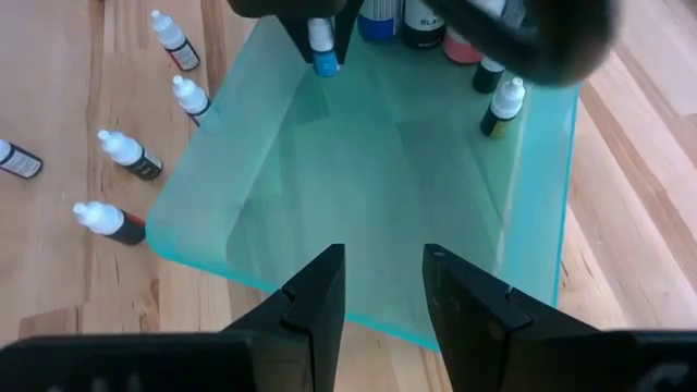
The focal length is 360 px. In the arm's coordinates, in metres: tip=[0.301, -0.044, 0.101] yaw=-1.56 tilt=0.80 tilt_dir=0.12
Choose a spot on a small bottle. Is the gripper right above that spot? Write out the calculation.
Small bottle: pixel (501, 105)
Going straight down, the gripper lands at: (391, 307)
Offset right in the picture ~ 0.074 m
Offset up in the picture ~ 0.118 m
Picture right, in the arm's axes = (cos(yaw), sin(yaw)) = (cos(-1.56), sin(-1.56)) = (0.011, -1.000)
Picture up, in the arm's axes = (-sin(yaw), cos(yaw)) = (1.000, 0.011)
Move = offset right * picture right + offset up * picture up = 0.074 * (0.011, -1.000) + 0.118 * (1.000, 0.011) = (0.119, -0.073) m
Target = tip + move = (0.301, -0.044) + (0.119, -0.073) = (0.420, -0.117) m
Distance to move = sqrt(0.119**2 + (-0.073)**2) = 0.140 m
Lined up (within 0.02 m)? 0.140 >= 0.02, so no
